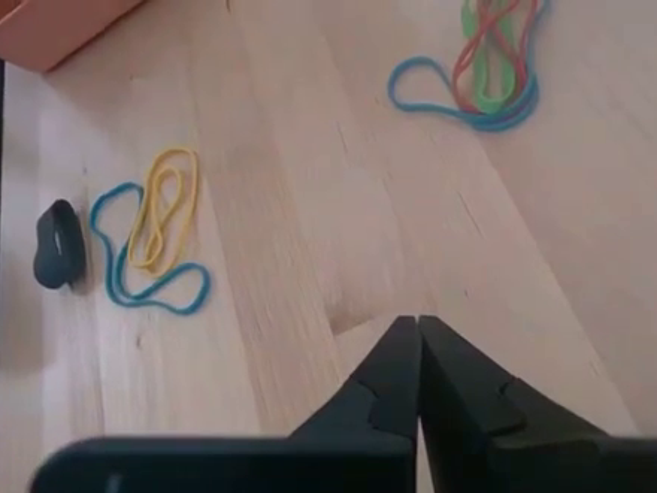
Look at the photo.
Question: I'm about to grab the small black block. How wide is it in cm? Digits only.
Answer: 2.6

